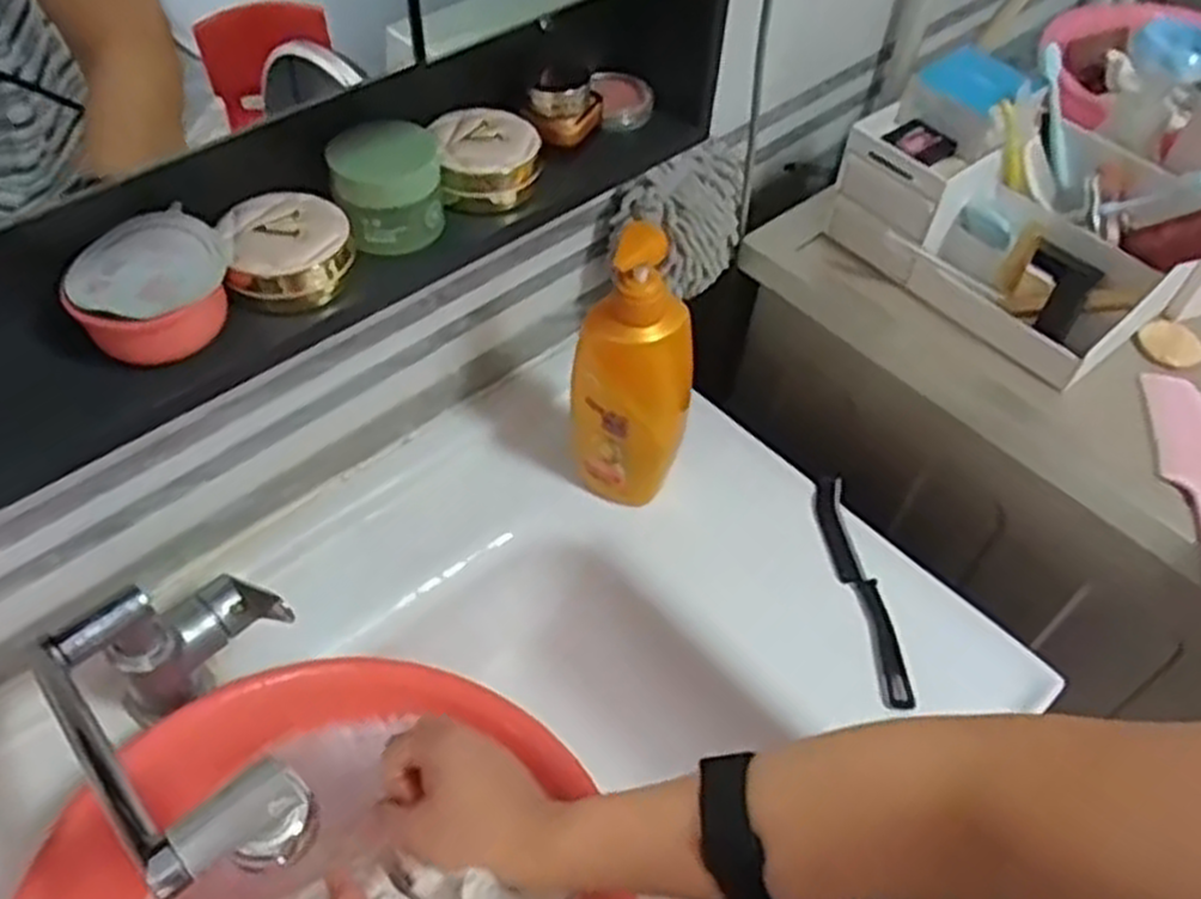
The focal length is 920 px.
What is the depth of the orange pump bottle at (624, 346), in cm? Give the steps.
Opposite edges: (650, 223), (617, 503)
Actual span ≈ 21.6 cm
Apparent span = √((650 - 617)² + (503 - 223)²) = 282 px
Distance from the camera = focal length · actual span / apparent span = 920 · 21.6 / 282 = 70.5 cm
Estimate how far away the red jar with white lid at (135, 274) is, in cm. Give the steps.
Opposite edges: (59, 296), (227, 296)
Actual span ≈ 8.8 cm
Apparent span = 227 - 59 = 168 px
Distance from the camera = focal length · actual span / apparent span = 920 · 8.8 / 168 = 48.2 cm
